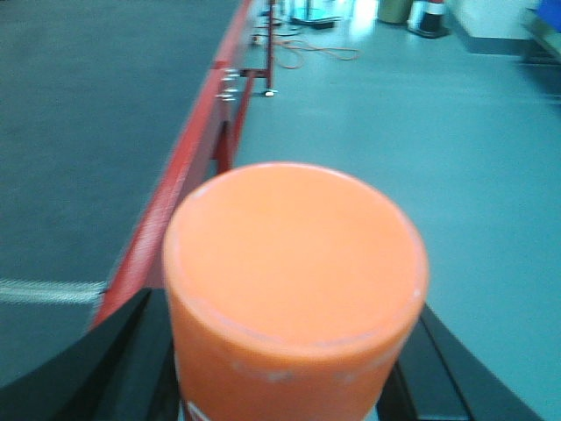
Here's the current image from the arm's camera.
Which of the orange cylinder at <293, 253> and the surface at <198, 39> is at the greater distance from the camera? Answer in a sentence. Between the orange cylinder at <293, 253> and the surface at <198, 39>, the greater distance from the camera belongs to the surface at <198, 39>.
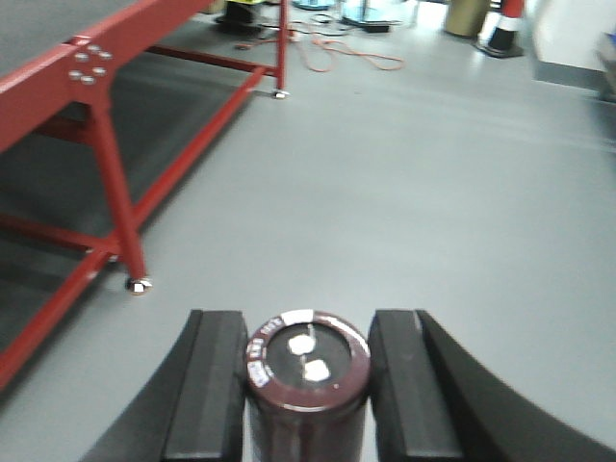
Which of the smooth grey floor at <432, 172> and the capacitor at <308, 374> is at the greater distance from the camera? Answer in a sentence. Between the smooth grey floor at <432, 172> and the capacitor at <308, 374>, the greater distance from the camera belongs to the smooth grey floor.
